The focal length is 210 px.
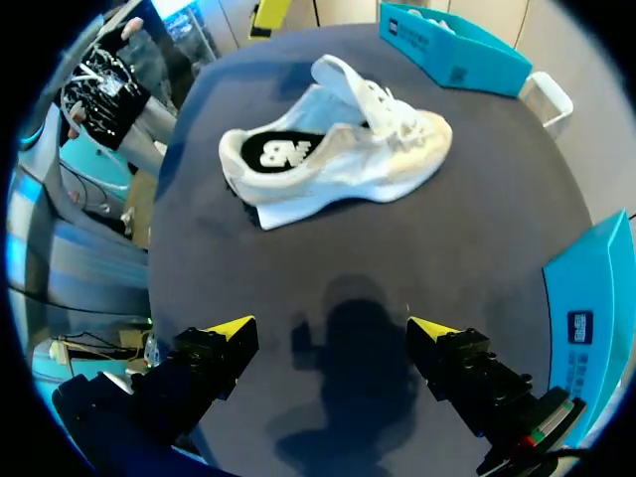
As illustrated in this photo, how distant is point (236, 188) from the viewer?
197mm

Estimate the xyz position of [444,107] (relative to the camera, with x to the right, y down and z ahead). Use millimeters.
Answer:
(212, -258, 290)

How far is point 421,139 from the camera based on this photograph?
0.199m

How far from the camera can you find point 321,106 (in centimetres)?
19.2

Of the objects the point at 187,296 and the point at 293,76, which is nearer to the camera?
the point at 187,296

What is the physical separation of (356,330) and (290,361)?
0.087 metres

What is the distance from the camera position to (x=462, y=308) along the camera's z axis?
20.9cm

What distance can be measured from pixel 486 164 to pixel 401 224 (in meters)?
0.195

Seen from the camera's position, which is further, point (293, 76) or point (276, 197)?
point (293, 76)

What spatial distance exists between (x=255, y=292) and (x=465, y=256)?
26.5cm

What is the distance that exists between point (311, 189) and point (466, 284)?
21.4 centimetres

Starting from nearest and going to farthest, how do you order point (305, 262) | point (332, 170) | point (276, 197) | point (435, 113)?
point (332, 170) → point (276, 197) → point (305, 262) → point (435, 113)

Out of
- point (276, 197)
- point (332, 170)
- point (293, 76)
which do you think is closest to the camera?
point (332, 170)

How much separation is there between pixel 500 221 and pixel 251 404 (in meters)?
0.429

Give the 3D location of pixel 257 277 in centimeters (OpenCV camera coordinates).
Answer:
(-9.2, 4.1, 24.6)

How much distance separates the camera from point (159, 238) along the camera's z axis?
0.928 ft

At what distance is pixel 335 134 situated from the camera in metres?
0.154

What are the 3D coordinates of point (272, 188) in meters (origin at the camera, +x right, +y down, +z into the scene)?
(-0.058, -0.055, 0.193)

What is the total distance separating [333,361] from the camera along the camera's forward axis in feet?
0.695

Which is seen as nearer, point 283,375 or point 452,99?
point 283,375

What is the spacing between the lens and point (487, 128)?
0.271 metres

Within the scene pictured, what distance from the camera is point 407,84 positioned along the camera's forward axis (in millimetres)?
315

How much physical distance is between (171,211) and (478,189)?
1.665ft
